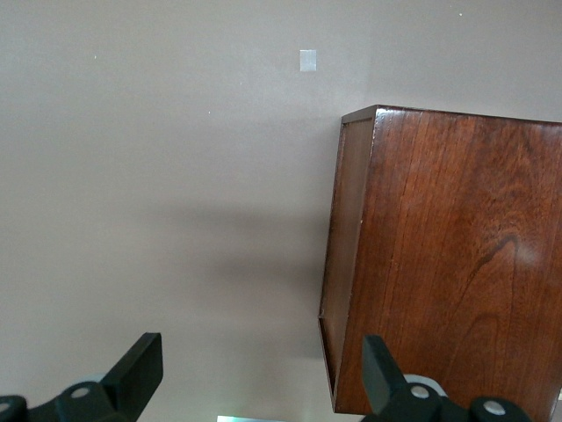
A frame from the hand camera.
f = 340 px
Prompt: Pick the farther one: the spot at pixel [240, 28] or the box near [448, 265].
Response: The spot at pixel [240, 28] is farther.

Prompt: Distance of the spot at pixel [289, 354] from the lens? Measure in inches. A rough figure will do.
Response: Maybe 24 in.

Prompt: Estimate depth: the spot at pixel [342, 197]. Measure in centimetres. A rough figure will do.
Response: I'd estimate 47 cm.

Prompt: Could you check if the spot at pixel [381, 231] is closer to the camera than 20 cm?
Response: no

